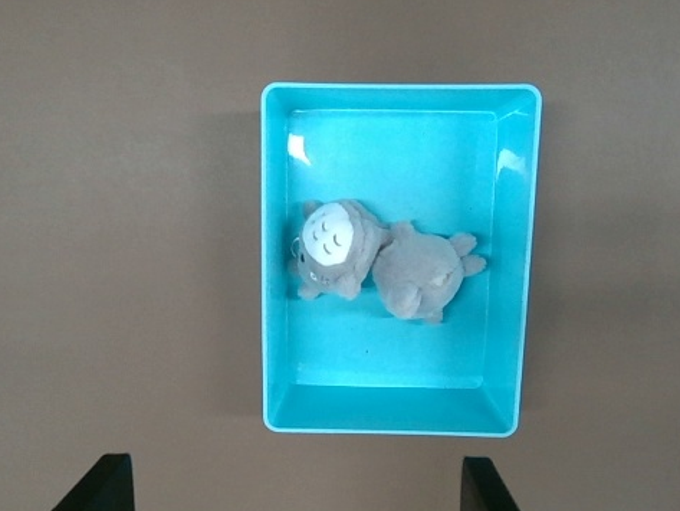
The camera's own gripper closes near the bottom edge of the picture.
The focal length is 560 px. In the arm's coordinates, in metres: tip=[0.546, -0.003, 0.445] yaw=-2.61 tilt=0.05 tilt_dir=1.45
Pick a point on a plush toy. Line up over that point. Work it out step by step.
Plush toy: pixel (378, 264)
Spot straight below the gripper: (334, 291)
Offset right in the image ≈ 0.043 m
Offset up in the image ≈ 0.024 m
Image right, in the arm's axes = (cos(yaw), sin(yaw)) = (cos(-2.61), sin(-2.61)) = (-0.862, -0.507)
Image up, in the arm's axes = (-sin(yaw), cos(yaw)) = (0.507, -0.862)
Move = offset right * image right + offset up * image up = 0.043 * (-0.862, -0.507) + 0.024 * (0.507, -0.862) = (-0.025, -0.042) m
New position = tip + move = (0.546, -0.003) + (-0.025, -0.042) = (0.521, -0.045) m
Length of the move = sqrt((-0.025)^2 + (-0.042)^2) = 0.049 m
Lined up to begin with (within 0.02 m)? 0.049 >= 0.02, so no
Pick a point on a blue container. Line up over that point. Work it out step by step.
Blue container: pixel (525, 245)
Spot straight below the gripper: (334, 291)
Offset right in the image ≈ 0.174 m
Offset up in the image ≈ 0.043 m
Image right, in the arm's axes = (cos(yaw), sin(yaw)) = (cos(-2.61), sin(-2.61)) = (-0.862, -0.507)
Image up, in the arm's axes = (-sin(yaw), cos(yaw)) = (0.507, -0.862)
Move = offset right * image right + offset up * image up = 0.174 * (-0.862, -0.507) + 0.043 * (0.507, -0.862) = (-0.128, -0.125) m
New position = tip + move = (0.546, -0.003) + (-0.128, -0.125) = (0.418, -0.128) m
Length of the move = sqrt((-0.128)^2 + (-0.125)^2) = 0.179 m
Lined up to begin with (within 0.02 m)? 0.179 >= 0.02, so no
